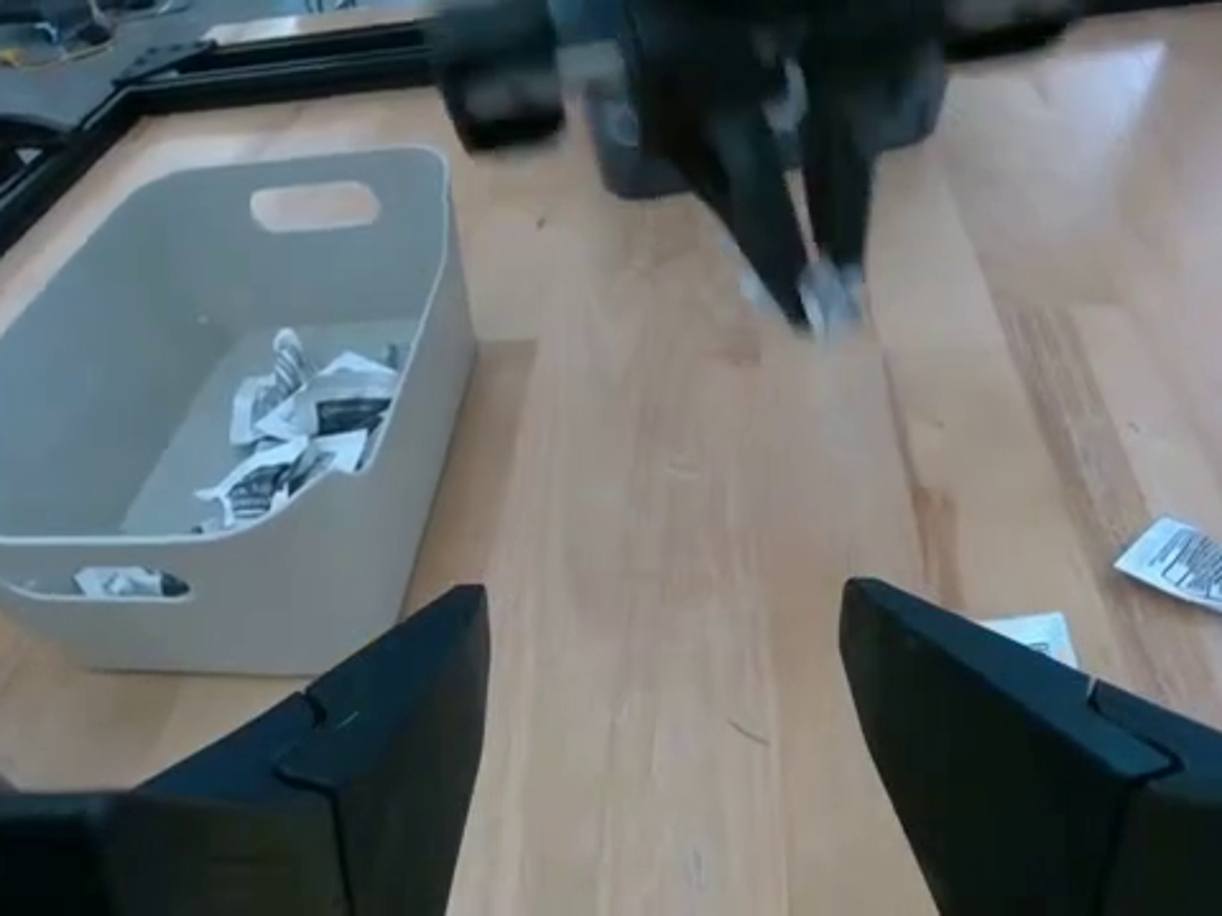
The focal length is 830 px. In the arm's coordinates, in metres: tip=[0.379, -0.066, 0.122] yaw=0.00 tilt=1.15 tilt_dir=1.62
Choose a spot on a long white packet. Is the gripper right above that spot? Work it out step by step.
Long white packet: pixel (1174, 560)
Where the gripper would land: below the picture
Offset right in the picture ~ 0.150 m
Offset up in the picture ~ 0.086 m
Picture right, in the arm's axes = (cos(yaw), sin(yaw)) = (cos(0.00), sin(0.00)) = (1.000, 0.000)
Picture up, in the arm's axes = (-sin(yaw), cos(yaw)) = (0.000, 1.000)
Move = offset right * picture right + offset up * picture up = 0.150 * (1.000, 0.000) + 0.086 * (0.000, 1.000) = (0.150, 0.086) m
New position = tip + move = (0.379, -0.066) + (0.150, 0.086) = (0.529, 0.020) m
Distance to move = sqrt(0.150**2 + 0.086**2) = 0.173 m
Lined up (within 0.02 m)? 0.173 >= 0.02, so no
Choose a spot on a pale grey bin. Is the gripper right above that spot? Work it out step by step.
Pale grey bin: pixel (52, 468)
Where the gripper would land: below the picture
Offset right in the picture ~ -0.208 m
Offset up in the picture ~ 0.139 m
Picture right, in the arm's axes = (cos(yaw), sin(yaw)) = (cos(0.00), sin(0.00)) = (1.000, 0.000)
Picture up, in the arm's axes = (-sin(yaw), cos(yaw)) = (0.000, 1.000)
Move = offset right * picture right + offset up * picture up = -0.208 * (1.000, 0.000) + 0.139 * (0.000, 1.000) = (-0.208, 0.139) m
New position = tip + move = (0.379, -0.066) + (-0.208, 0.139) = (0.171, 0.073) m
Distance to move = sqrt((-0.208)**2 + 0.139**2) = 0.250 m
Lined up (within 0.02 m)? 0.250 >= 0.02, so no
